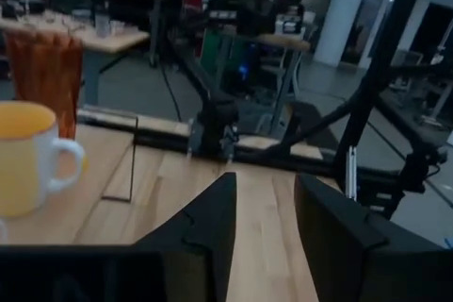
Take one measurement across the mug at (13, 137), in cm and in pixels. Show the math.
Physical size ≈ 12.2 cm
Edges: (0, 101), (38, 206)
Size in pixels = sqrt((38 - 0)^2 + (206 - 101)^2) = 112 px
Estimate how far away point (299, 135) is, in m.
0.82
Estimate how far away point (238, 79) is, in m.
2.98
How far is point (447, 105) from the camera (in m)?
4.49
